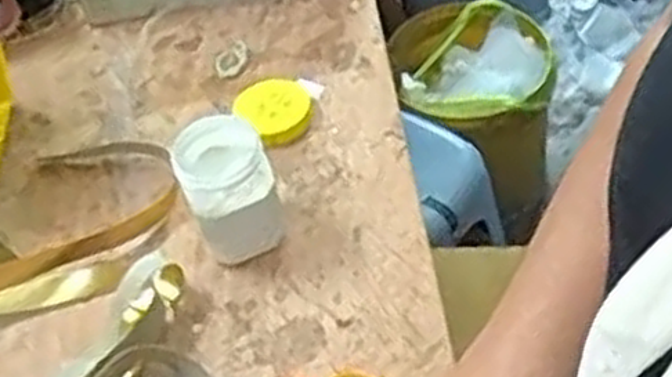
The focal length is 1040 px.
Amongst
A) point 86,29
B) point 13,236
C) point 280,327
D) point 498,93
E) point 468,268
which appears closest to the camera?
point 280,327

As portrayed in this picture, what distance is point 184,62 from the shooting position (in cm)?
105.6

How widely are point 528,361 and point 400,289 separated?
1.543ft

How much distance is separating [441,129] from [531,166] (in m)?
0.17

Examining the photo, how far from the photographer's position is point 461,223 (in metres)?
1.43

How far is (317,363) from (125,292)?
162 millimetres

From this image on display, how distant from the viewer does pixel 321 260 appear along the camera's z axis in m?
0.86

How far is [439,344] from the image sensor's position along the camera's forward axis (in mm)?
791

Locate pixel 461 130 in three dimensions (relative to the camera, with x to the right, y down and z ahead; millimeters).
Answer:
(183, -85, 1509)

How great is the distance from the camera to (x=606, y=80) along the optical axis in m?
1.92

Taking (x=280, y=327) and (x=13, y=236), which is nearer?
(x=280, y=327)

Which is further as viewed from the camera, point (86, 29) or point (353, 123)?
point (86, 29)

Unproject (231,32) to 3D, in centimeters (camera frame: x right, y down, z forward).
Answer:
(-10.6, -16.0, 107.1)

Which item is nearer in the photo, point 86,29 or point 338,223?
point 338,223

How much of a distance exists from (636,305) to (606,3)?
6.239 feet

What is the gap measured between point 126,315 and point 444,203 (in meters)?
0.68

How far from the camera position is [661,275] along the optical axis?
8.17 inches

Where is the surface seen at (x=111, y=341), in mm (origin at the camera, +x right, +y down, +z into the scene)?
(-165, 113, 810)

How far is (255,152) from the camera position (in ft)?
2.74

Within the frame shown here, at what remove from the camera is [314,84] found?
99.3cm

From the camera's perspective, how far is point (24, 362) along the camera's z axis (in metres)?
0.84

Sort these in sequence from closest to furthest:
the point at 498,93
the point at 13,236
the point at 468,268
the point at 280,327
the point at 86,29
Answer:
the point at 280,327, the point at 13,236, the point at 86,29, the point at 468,268, the point at 498,93

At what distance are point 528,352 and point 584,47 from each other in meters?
1.68
